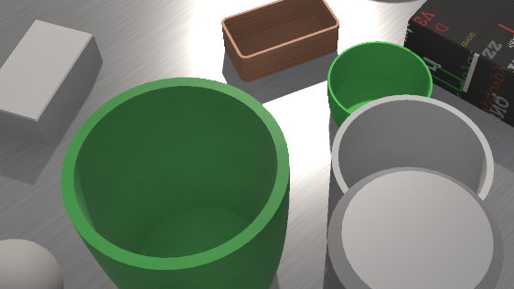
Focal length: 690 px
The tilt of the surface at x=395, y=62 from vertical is 6 deg.
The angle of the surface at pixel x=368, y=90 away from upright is 90 deg.
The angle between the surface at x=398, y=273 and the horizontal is 0 deg.
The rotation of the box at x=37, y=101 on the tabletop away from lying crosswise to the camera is 70 deg.
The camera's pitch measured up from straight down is 34 deg.
